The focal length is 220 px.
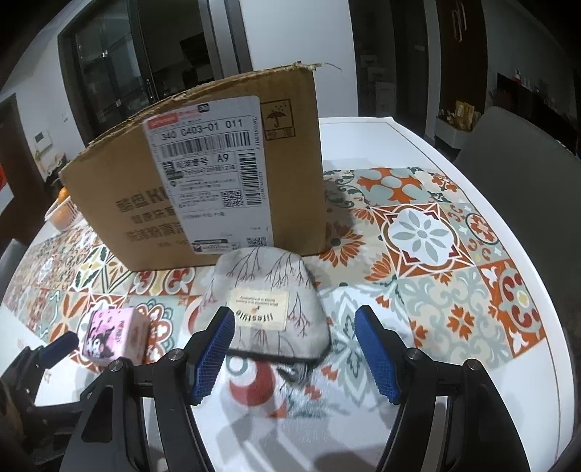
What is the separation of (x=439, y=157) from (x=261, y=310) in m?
0.37

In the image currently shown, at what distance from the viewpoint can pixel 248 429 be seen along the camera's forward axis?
4.25 inches

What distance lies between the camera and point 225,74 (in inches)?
43.46

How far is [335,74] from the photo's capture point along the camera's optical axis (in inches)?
38.52

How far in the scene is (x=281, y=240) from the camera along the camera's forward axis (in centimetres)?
18.1

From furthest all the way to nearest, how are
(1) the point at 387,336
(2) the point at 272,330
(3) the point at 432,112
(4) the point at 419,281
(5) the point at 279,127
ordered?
1. (3) the point at 432,112
2. (4) the point at 419,281
3. (2) the point at 272,330
4. (5) the point at 279,127
5. (1) the point at 387,336

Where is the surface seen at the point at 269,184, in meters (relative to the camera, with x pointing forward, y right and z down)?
(0.141, -0.016, -0.043)

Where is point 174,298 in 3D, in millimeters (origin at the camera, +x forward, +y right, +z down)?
(186, -112, 46)

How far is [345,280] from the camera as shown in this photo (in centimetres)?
17.8

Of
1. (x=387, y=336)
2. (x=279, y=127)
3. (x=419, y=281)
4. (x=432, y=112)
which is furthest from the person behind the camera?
(x=432, y=112)

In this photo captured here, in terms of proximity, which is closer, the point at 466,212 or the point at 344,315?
the point at 344,315

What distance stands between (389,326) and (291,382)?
7.9 cm

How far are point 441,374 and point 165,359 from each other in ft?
0.35

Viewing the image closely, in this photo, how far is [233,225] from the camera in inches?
6.56

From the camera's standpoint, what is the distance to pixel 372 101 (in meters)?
2.67

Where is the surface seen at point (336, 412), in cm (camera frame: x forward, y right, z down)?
(11.1, 2.7, 10.1)

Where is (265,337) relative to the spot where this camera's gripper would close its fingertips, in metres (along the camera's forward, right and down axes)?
(0.012, -0.020, 0.022)

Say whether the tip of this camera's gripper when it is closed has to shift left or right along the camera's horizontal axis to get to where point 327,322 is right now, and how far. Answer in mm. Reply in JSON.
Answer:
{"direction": "right", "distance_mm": 24}

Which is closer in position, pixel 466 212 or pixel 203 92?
pixel 203 92

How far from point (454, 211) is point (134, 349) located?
35.6 cm

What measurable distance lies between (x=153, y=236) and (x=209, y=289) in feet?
0.25

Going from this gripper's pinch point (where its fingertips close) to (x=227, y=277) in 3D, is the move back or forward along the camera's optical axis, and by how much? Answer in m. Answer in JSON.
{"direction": "forward", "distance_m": 0.036}

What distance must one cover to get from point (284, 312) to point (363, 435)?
10.0 cm

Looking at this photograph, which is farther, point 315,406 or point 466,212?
point 466,212

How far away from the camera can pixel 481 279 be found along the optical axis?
0.15m

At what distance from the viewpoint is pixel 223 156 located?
123 millimetres

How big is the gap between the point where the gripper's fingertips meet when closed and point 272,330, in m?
0.03
